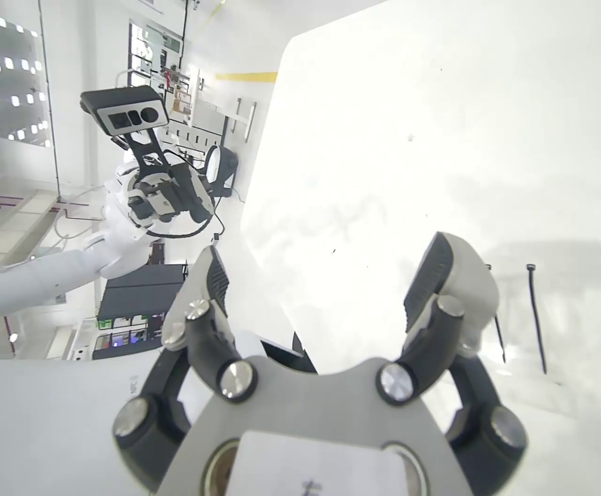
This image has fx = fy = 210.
Please report the distance between the lens and the point at (365, 190). -> 0.329 m.
When you look at this photo, can you tell me which of the two, the point at (267, 99) or the point at (467, 314), is positioned farther away from the camera that took it? -> The point at (267, 99).
Between the point at (185, 142) and the point at (190, 392), which is nearer the lens? -> The point at (190, 392).
For my depth test, please say which of the point at (469, 387) and the point at (507, 104) is the farther object. -> The point at (507, 104).
What is the direct line distance between the point at (467, 314) and the point at (365, 190)? -> 0.273 m.
In three-dimensional space, how far apart are the point at (185, 142) and the point at (507, 104)? -> 4.008 m.
how far is it the point at (469, 387) to the point at (190, 392) -> 0.449 m.
